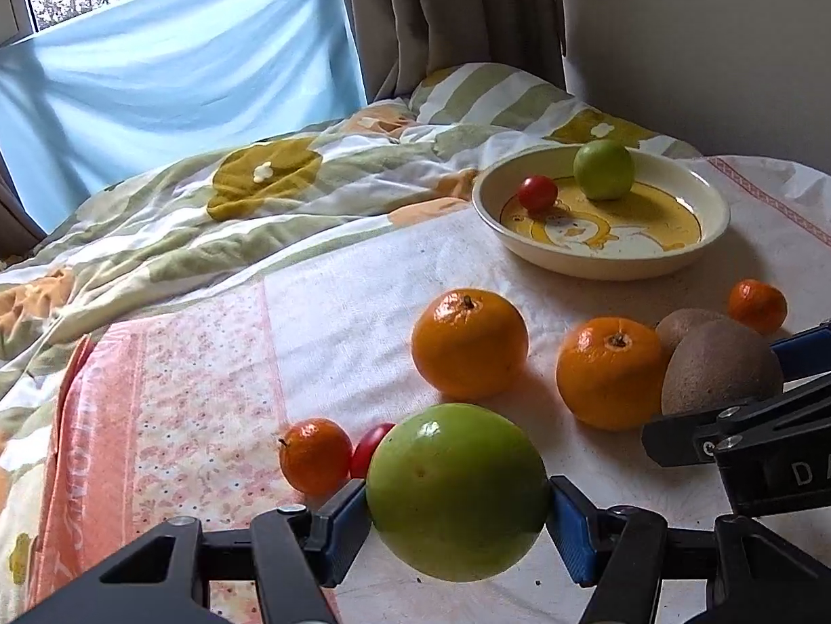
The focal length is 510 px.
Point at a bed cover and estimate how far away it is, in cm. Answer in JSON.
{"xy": [118, 260], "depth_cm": 80.8}
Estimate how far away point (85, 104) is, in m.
1.011
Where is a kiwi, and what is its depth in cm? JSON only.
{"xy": [721, 364], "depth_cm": 16.4}
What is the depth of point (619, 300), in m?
0.316
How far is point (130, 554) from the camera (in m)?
0.077
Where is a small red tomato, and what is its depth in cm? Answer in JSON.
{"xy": [536, 192], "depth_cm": 38.0}
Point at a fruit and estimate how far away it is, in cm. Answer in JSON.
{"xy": [457, 490], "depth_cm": 11.9}
